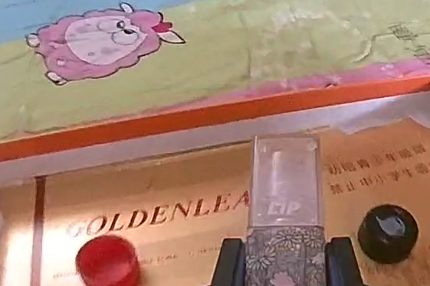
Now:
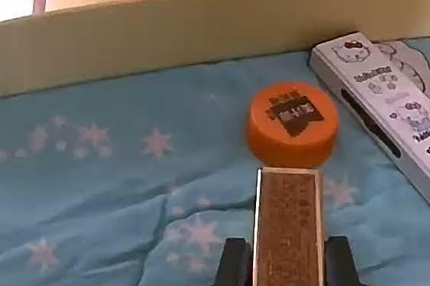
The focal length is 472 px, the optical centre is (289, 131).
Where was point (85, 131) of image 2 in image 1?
out of view
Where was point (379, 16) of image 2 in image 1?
out of view
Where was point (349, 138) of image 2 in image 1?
out of view
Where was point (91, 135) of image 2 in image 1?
out of view
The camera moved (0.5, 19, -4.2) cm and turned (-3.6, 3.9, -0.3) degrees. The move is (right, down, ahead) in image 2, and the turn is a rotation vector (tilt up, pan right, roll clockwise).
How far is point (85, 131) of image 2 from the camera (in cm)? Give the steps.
Same point in image 1: out of view, so can't triangulate
Estimated depth ≈ 14.8 cm
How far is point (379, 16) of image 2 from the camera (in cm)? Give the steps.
Same point in image 1: out of view, so can't triangulate
Estimated depth ≈ 18.9 cm
